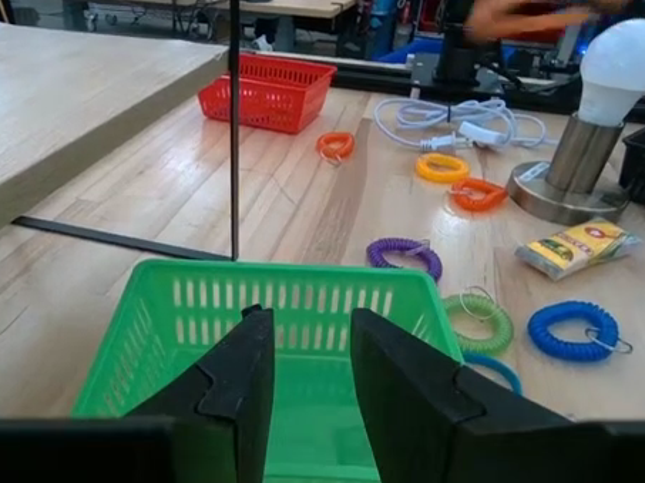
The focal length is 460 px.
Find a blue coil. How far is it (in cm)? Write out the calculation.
Pixel: (577, 352)
Opposite edges: (528, 331), (618, 331)
Span in the image = 618 − 528 = 90 px
Real span ≈ 5.5 cm
Depth = focal length × real span ÷ span in the image = 460 × 5.5 ÷ 90 = 28.1 cm
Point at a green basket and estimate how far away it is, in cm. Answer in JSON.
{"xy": [185, 298], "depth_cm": 25.0}
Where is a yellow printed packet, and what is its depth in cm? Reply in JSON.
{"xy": [593, 242], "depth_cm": 34.0}
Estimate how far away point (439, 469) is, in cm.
6.2
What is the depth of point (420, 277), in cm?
23.8
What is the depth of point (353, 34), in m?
2.41
